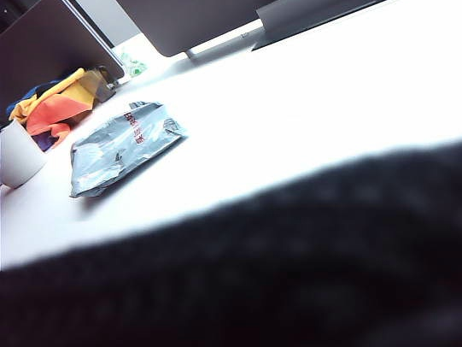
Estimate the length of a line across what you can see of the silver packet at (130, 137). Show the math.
True size ~ 20.4 cm
Edge pixels: (71, 178), (168, 112)
Size in the image = sqrt((168 - 71)**2 + (178 - 112)**2) = 117 px
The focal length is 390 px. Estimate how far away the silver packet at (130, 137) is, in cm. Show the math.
Distance from the camera = focal length * true size / size in the image = 390 * 20.4 / 117 = 68.0 cm
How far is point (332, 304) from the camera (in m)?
0.289
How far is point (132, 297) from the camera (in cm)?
41.8
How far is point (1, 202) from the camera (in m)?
0.994
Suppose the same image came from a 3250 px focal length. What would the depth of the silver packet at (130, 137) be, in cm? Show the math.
Distance from the camera = focal length * true size / size in the image = 3250 * 20.4 / 117 = 566.7 cm
